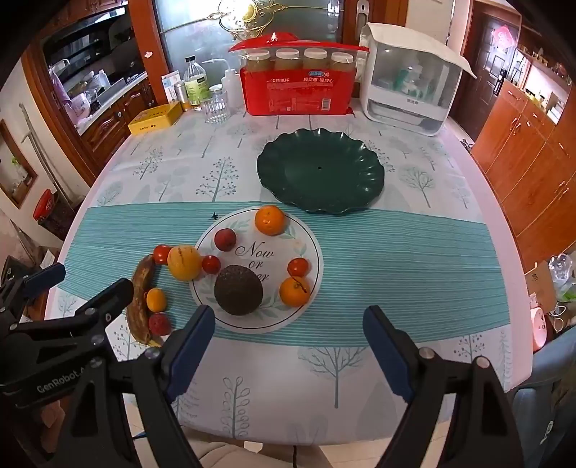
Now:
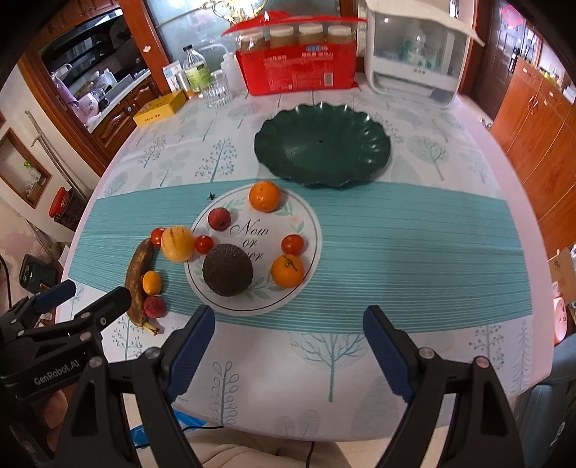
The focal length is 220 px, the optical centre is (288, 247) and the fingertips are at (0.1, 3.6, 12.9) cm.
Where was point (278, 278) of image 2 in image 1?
[285, 297]
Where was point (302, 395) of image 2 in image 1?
[310, 404]
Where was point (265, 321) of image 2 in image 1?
[274, 338]
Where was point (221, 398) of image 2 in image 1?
[233, 412]
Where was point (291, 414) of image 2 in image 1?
[301, 421]
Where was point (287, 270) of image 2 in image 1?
[295, 291]
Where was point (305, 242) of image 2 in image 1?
[309, 265]
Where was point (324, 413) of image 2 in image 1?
[331, 419]
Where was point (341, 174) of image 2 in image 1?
[340, 201]
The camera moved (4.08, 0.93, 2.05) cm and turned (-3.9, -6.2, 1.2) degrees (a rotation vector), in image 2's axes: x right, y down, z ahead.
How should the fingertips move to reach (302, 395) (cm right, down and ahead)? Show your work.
In image 1: (310, 404)
Lens distortion: too large to triangulate
Depth by eye ≈ 21.3 cm
Right of the camera ≈ 1.5 cm
Down from the camera ≈ 17.1 cm
Offset = (right, down, depth) - fingertips = (1.5, 17.1, 21.3) - (0.1, 3.6, 12.9) = (1.4, 13.5, 8.4) cm
Would closing now pinch that exact spot? no
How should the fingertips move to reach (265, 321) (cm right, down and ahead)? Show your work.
In image 1: (274, 338)
Lens distortion: small
With the camera's turn undone = (274, 338) rotated by (3.9, 6.2, -1.2) degrees = (300, 321)
Parallax in x = 300 - 265 = 35 px
Pixels from centre = 300 - 288 = 12 px
Depth = (focal length × move right - pixels from centre × move ahead) / parallax = (220 × 4.08 - 12 × 2.05) / 35 = (897.6 - 24.6) / 35 = 873 / 35 = 24.9 cm
Right of the camera ≈ -2.8 cm
Down from the camera ≈ 8.7 cm
Offset = (right, down, depth) - fingertips = (-2.8, 8.7, 24.9) - (0.1, 3.6, 12.9) = (-2.9, 5.1, 12.0) cm
Would closing now pinch that exact spot? no
